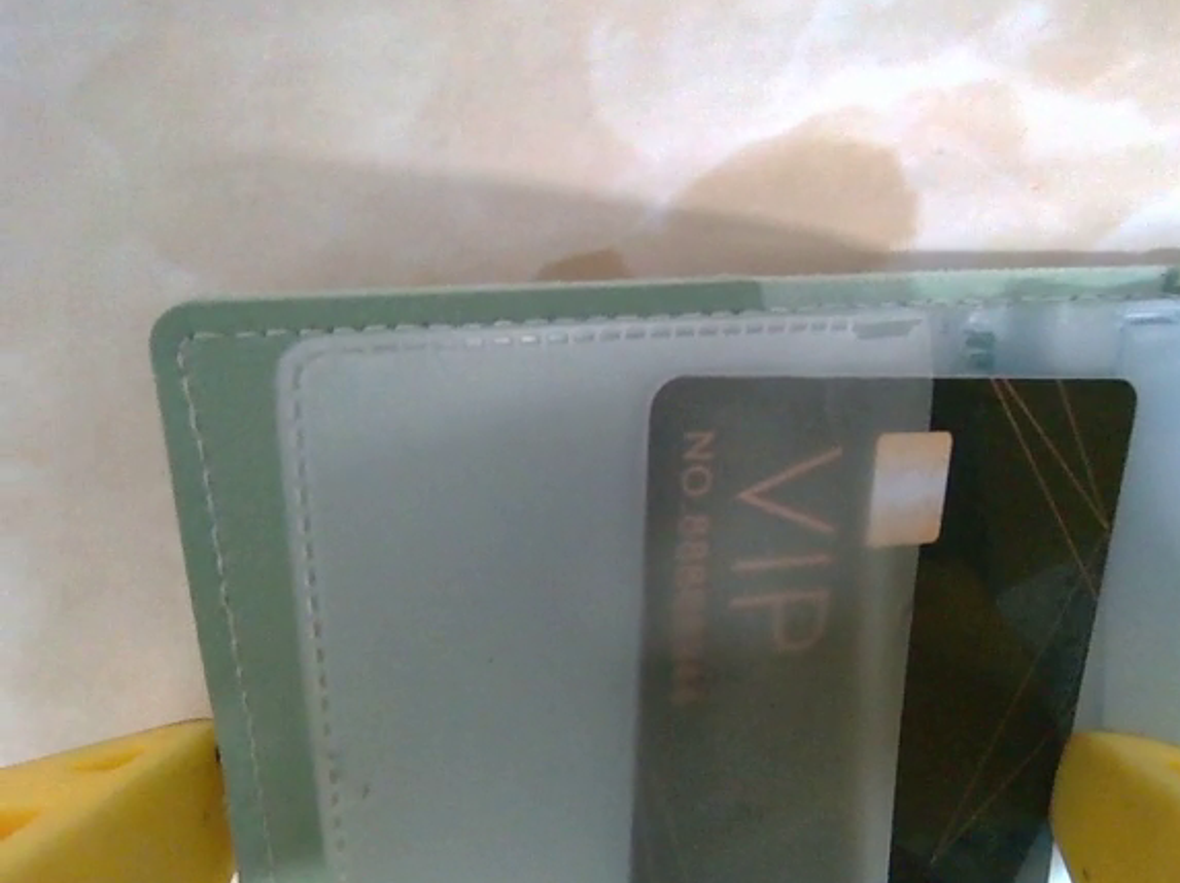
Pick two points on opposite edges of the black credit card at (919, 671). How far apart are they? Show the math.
Physical size: about 5.0 cm
Opposite edges: (644, 660), (1078, 678)
Apparent size = sqrt((1078 - 644)^2 + (678 - 660)^2) = 434 px
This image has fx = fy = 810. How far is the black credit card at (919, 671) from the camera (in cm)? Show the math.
Depth = focal length * physical size / apparent size = 810 * 5.0 / 434 = 9.3 cm
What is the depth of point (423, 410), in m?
0.080
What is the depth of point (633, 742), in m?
0.090
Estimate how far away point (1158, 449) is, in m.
0.088
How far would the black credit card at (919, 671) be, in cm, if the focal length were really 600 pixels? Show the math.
Depth = focal length * physical size / apparent size = 600 * 5.0 / 434 = 6.9 cm
